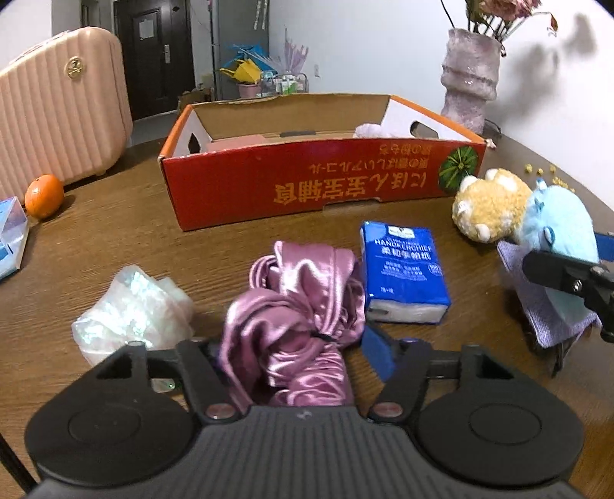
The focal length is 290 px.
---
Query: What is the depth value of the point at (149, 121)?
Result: roughly 3.463 m
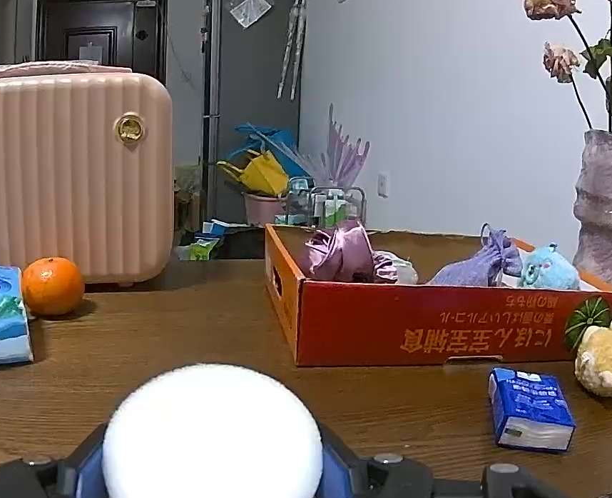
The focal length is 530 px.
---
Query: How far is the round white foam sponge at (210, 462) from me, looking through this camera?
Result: roughly 0.111 m
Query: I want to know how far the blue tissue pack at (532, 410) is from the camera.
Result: roughly 0.323 m
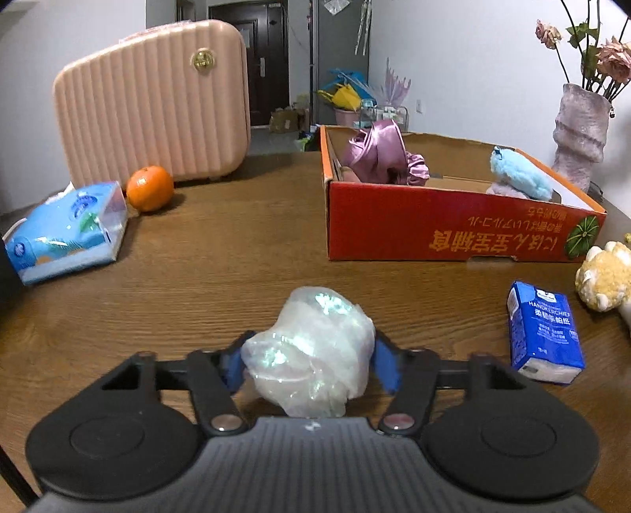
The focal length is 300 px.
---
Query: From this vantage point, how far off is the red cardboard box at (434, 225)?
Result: roughly 0.224 m
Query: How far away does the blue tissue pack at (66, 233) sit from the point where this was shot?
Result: roughly 0.211 m
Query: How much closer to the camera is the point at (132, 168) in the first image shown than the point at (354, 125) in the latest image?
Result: 1.914 m
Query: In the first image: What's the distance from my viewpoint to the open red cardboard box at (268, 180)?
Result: roughly 0.227 m
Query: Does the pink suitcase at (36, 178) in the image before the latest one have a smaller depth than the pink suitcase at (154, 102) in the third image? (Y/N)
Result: N
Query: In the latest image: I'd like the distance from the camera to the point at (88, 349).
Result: roughly 0.167 m
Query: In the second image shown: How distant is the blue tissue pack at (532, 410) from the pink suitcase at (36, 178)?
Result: roughly 0.500 m
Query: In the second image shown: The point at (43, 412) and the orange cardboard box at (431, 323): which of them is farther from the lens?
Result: the orange cardboard box at (431, 323)
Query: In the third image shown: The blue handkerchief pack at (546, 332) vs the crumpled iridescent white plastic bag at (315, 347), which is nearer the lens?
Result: the crumpled iridescent white plastic bag
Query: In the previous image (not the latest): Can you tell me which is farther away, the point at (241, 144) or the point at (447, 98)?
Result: the point at (241, 144)
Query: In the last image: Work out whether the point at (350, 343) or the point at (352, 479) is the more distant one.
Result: the point at (350, 343)
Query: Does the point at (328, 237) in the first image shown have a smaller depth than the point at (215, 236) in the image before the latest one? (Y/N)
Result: Y
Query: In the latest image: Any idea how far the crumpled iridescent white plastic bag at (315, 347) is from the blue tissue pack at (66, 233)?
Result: roughly 0.267 m
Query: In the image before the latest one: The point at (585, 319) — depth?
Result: roughly 0.461 m
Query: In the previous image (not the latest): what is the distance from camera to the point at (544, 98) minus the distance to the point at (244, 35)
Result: roughly -1.796 m
